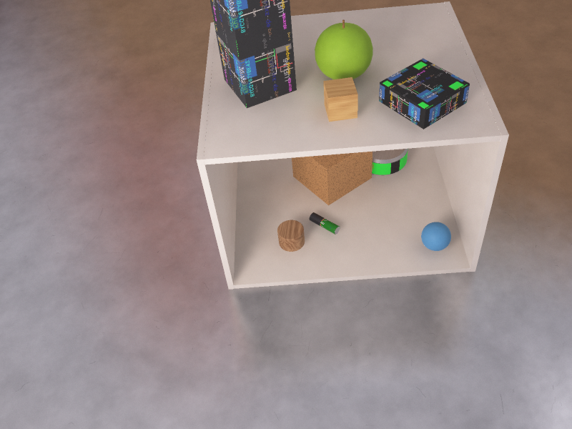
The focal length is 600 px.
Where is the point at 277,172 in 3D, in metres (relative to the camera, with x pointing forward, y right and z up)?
(1.039, -0.014, 0.072)

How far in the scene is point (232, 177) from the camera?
3.192ft

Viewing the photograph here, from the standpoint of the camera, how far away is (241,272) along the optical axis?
0.896 metres

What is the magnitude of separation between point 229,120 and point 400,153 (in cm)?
35.8

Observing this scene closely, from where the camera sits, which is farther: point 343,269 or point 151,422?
point 343,269

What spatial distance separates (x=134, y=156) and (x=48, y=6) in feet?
2.263

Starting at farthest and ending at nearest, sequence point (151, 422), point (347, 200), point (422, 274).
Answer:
point (347, 200) > point (422, 274) > point (151, 422)

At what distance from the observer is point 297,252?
2.999 feet

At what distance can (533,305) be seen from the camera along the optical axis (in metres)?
0.828

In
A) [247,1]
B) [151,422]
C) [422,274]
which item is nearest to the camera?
[247,1]

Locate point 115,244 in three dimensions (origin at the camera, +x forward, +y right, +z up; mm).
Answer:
(965, -273, -49)

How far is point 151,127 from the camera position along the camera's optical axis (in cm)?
116.6

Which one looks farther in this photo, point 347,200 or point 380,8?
point 347,200

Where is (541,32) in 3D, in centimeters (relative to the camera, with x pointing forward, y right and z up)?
(128.5, 54.4, 38.7)

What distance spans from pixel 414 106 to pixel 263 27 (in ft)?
0.645

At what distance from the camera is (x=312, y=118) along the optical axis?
73.9cm

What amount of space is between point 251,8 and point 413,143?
0.781 ft

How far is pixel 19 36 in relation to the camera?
145.0 centimetres

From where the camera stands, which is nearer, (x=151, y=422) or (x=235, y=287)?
(x=151, y=422)

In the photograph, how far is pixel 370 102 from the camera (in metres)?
0.751

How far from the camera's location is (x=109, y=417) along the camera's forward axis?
2.512 ft

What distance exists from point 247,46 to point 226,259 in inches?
11.59

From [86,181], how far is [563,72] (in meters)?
0.931
